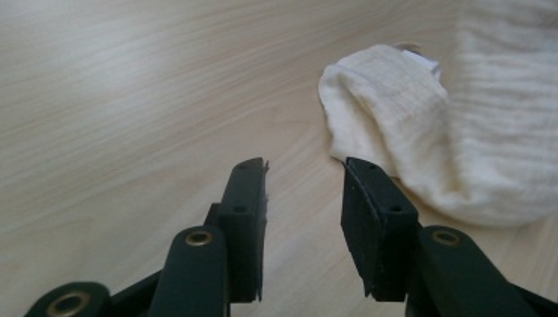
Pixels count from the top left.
how far is the spot at pixel x=528, y=263 from the spot at pixel x=79, y=124 in real life -> I get 25.7 cm.
what is distance of the spot at pixel x=79, y=124 to the camera -> 18.2 cm or so.
Checking: how far is the spot at pixel x=53, y=308 from the spot at pixel x=302, y=91? -> I'd say 20.0 cm.
